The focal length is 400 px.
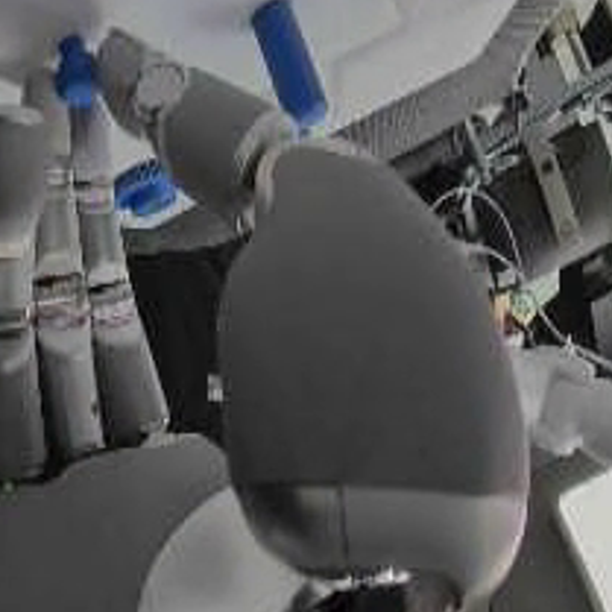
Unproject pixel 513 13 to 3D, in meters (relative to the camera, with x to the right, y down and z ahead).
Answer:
(0.198, -0.187, 0.293)

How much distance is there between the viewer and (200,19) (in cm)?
12.7

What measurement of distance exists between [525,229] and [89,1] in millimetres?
1392

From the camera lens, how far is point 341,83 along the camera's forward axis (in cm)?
24.2

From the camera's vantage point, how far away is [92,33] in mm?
102

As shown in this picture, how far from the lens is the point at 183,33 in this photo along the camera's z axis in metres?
0.130

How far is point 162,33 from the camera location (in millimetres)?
123

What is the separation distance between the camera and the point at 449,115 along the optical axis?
0.604 meters

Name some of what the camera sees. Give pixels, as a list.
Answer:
- small blue peg [77,68]

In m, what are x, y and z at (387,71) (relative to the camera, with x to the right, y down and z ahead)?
(0.066, -0.131, 0.267)

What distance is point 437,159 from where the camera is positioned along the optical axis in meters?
1.413

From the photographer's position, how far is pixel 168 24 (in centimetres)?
12.0
